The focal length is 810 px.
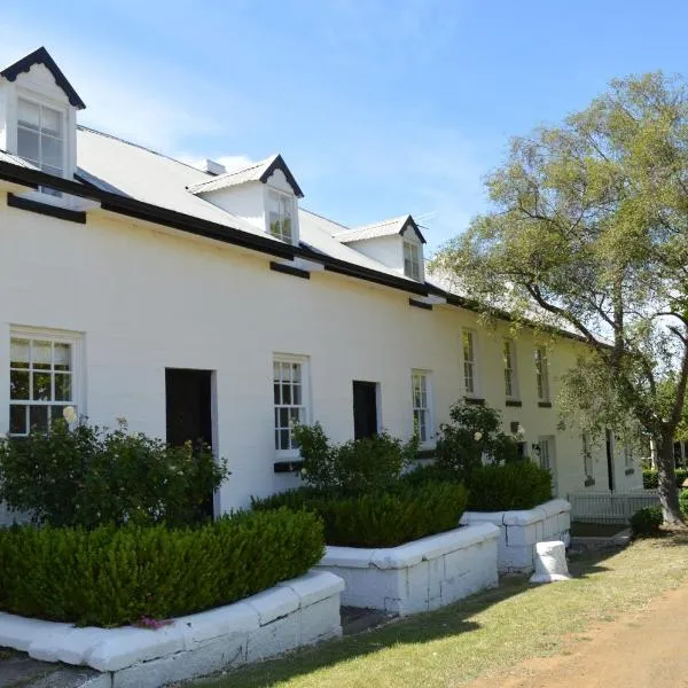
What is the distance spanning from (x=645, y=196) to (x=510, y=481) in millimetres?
5625

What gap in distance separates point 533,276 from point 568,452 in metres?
10.4

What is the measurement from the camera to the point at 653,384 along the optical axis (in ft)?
54.5

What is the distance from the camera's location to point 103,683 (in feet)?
20.3

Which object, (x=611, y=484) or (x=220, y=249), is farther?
(x=611, y=484)

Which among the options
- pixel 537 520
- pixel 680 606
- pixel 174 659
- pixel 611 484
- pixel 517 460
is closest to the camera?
pixel 174 659

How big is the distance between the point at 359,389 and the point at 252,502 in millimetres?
4208

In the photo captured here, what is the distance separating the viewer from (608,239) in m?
14.5

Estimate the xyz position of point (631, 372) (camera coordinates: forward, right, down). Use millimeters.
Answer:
(16422, 5843, 571)

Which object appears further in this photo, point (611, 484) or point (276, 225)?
point (611, 484)

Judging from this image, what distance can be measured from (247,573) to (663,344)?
11.4m

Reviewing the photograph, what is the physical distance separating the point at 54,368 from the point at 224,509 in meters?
3.33

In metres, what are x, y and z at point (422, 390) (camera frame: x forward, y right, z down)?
(17.27, 1.68, 0.99)

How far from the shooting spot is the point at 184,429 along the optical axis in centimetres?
1154

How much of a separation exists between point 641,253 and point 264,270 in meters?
6.83

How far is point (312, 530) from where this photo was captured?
8812 mm

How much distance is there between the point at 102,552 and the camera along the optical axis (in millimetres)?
6770

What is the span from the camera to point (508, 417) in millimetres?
20594

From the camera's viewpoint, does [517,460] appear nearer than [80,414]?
No

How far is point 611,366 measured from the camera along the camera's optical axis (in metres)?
16.4

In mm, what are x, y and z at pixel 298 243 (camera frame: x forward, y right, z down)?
(13742, -771, -1708)

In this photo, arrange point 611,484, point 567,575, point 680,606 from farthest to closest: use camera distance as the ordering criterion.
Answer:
1. point 611,484
2. point 567,575
3. point 680,606

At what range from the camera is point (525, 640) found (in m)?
7.63
